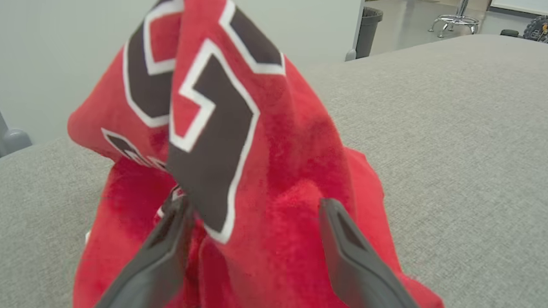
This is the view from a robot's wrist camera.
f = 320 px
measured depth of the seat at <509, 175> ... 26.5cm
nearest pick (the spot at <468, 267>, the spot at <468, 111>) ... the spot at <468, 267>
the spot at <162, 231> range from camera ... 9.0cm
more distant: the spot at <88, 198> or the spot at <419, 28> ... the spot at <419, 28>
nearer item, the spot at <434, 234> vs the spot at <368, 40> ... the spot at <434, 234>
